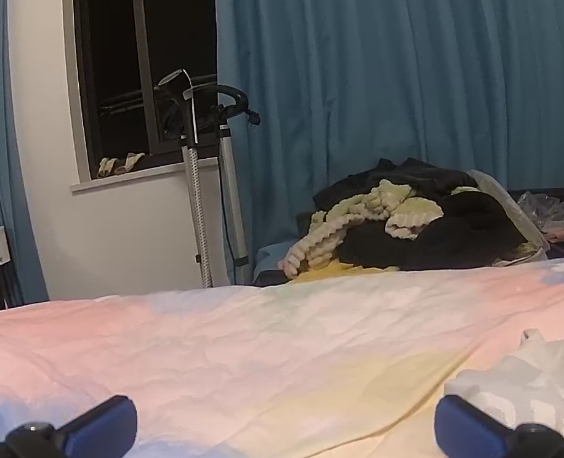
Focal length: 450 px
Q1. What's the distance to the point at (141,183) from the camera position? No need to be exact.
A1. Approximately 1.8 m

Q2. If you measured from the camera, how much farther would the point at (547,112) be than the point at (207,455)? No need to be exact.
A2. Approximately 1.2 m

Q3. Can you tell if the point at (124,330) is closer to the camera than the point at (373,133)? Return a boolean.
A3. True

